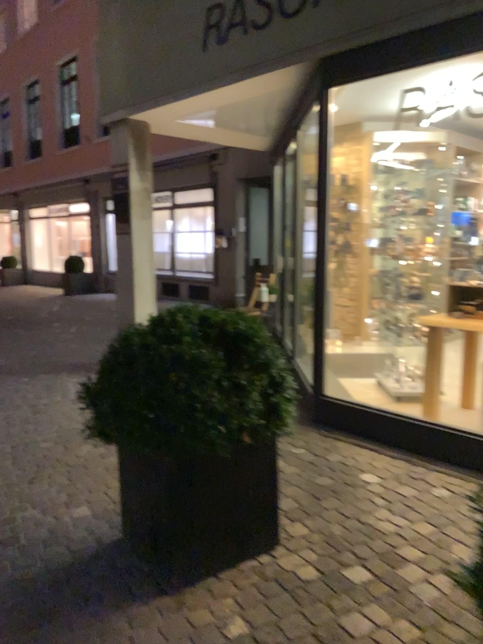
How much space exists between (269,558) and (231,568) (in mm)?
163

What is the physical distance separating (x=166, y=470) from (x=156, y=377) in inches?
13.8

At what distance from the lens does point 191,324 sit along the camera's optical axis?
2062 millimetres

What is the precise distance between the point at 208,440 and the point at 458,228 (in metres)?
2.87

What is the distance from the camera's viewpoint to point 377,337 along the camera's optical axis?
4.48 m

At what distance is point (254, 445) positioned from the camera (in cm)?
209

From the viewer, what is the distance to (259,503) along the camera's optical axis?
2.18 meters

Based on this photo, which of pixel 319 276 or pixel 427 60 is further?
pixel 319 276

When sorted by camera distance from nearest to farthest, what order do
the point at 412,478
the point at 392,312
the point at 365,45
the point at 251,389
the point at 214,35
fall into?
the point at 251,389 < the point at 412,478 < the point at 365,45 < the point at 214,35 < the point at 392,312

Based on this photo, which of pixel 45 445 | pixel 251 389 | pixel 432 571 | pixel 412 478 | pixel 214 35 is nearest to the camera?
pixel 251 389

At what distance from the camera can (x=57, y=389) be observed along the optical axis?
4.80 metres

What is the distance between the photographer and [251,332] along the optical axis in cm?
211

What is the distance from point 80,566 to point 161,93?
3763 millimetres

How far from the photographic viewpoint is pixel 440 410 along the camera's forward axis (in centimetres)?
370

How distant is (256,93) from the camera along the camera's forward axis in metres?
4.12

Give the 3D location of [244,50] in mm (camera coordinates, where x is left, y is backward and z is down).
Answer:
(-25, -3805, -1861)

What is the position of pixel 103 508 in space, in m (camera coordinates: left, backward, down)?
(0.66, -2.61, 0.93)

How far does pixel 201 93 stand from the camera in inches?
165

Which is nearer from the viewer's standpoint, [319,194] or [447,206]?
[319,194]

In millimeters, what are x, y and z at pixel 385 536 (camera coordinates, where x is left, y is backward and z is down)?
(-616, -2307, 942)

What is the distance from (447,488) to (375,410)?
2.42 feet

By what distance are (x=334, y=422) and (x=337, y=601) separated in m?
1.83
